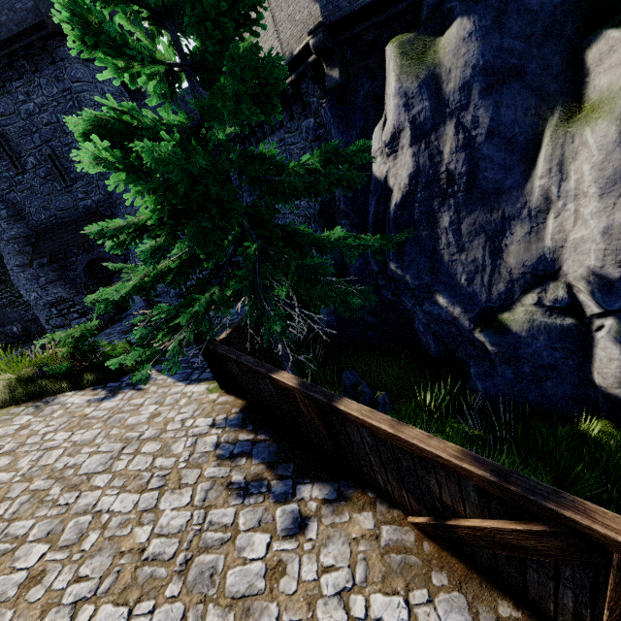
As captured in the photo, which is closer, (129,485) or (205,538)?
(205,538)

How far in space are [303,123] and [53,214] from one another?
54.0 ft

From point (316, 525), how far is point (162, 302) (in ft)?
60.2

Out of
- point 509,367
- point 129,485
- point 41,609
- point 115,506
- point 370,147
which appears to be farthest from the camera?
point 509,367

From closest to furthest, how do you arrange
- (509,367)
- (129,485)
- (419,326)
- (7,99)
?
(129,485) < (509,367) < (419,326) < (7,99)

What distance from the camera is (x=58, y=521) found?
4.24m

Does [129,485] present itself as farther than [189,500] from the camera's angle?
Yes

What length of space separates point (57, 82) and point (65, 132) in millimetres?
2180

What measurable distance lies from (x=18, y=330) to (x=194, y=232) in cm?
3125

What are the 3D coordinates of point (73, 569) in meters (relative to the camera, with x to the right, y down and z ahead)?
(-2.80, 3.05, 3.66)

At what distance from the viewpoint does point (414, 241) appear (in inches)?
271

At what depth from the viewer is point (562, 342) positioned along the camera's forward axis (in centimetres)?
563

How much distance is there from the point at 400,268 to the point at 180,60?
562 cm

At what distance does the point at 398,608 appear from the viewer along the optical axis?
3.00 m

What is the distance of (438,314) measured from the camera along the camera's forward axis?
6.89 m

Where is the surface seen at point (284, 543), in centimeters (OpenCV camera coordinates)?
(-30, 275, 366)

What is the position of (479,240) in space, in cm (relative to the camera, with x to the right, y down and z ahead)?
(340, -141, 624)

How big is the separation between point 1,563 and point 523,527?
228 inches

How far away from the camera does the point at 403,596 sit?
3.07m

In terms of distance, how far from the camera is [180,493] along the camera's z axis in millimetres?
4414

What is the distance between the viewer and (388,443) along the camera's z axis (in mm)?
3246

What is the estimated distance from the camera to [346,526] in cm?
372
